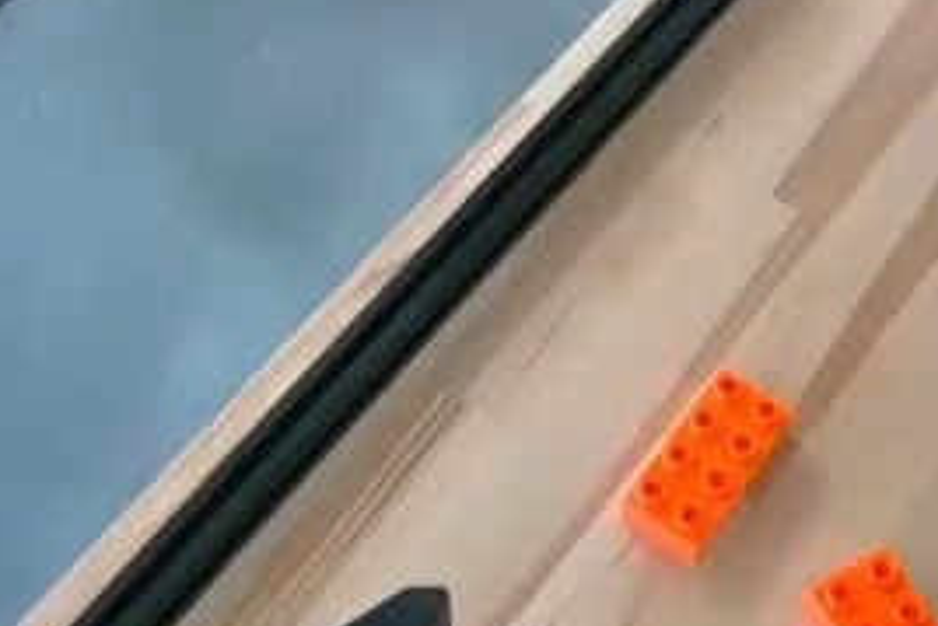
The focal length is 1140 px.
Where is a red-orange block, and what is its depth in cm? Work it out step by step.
Position in the image: (701, 470)
Endpoints: (650, 540), (759, 390)
Size in pixels = sqrt((759 - 650)^2 + (540 - 390)^2) = 185 px
Actual size: about 6.7 cm
Distance from the camera = focal length * actual size / size in pixels = 1140 * 6.7 / 185 = 41.3 cm
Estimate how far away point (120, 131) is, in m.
1.542
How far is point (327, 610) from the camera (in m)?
0.398
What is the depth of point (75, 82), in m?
1.577
